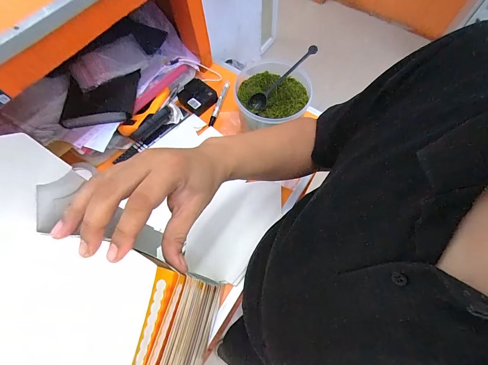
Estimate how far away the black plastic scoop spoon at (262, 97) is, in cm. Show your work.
Opposite edges: (250, 110), (315, 45)
Physical size across the view: about 20.5 cm
Size in the image = sqrt((315 - 250)^2 + (110 - 45)^2) = 92 px
Focal length: about 260 px
Distance = focal length * physical size / size in the image = 260 * 20.5 / 92 = 57.9 cm
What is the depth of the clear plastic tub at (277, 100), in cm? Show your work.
Opposite edges: (235, 96), (311, 96)
Physical size across the view: about 17.4 cm
Size in the image = 311 - 235 = 76 px
Distance = focal length * physical size / size in the image = 260 * 17.4 / 76 = 59.5 cm
